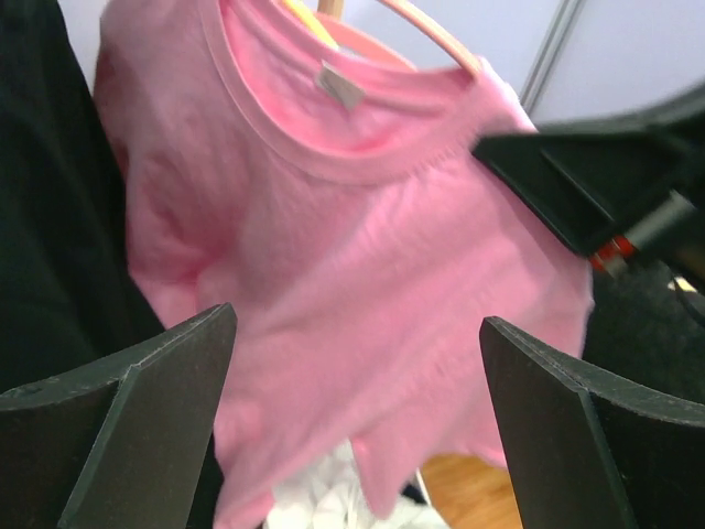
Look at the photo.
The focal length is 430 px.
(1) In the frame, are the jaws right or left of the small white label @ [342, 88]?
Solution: right
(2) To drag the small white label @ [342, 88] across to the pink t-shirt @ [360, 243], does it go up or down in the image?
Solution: down
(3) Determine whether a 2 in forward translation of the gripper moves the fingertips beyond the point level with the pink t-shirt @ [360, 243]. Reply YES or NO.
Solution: NO
